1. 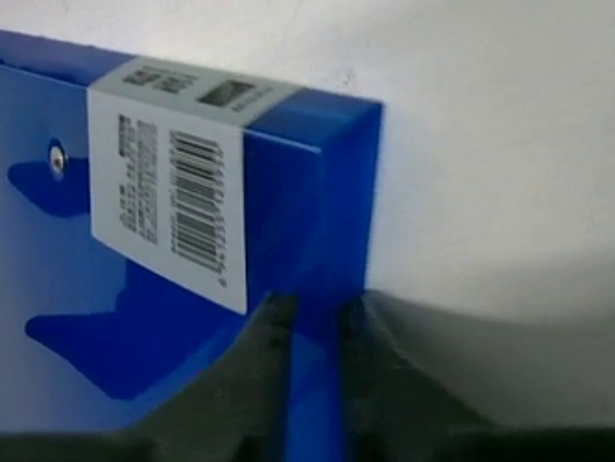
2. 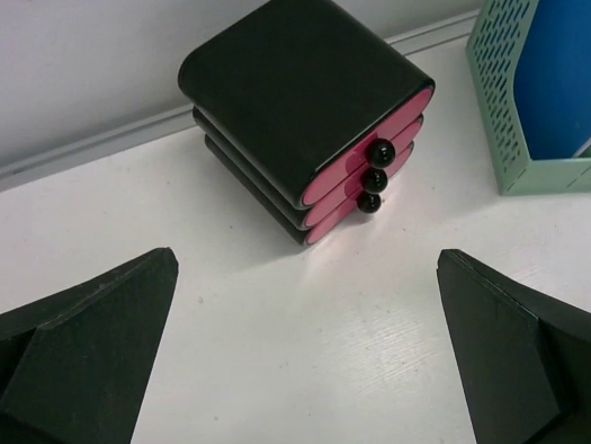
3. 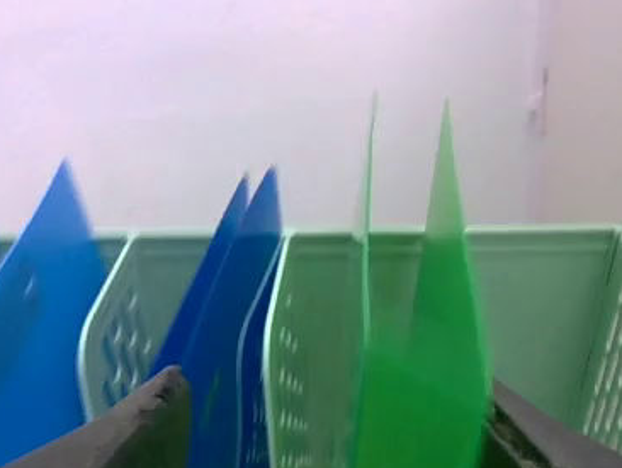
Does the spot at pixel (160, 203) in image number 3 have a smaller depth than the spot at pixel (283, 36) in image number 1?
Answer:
no
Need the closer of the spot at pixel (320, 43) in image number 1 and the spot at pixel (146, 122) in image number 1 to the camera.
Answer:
spot at pixel (320, 43) in image number 1
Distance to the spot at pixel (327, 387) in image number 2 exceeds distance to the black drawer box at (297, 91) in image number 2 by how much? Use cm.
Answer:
7.5
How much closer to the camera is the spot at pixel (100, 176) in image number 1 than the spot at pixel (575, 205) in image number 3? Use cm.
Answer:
24.0
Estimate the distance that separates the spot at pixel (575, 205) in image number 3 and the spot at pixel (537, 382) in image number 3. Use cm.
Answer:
16.0
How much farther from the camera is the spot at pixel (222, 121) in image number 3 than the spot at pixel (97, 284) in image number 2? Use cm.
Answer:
32.5
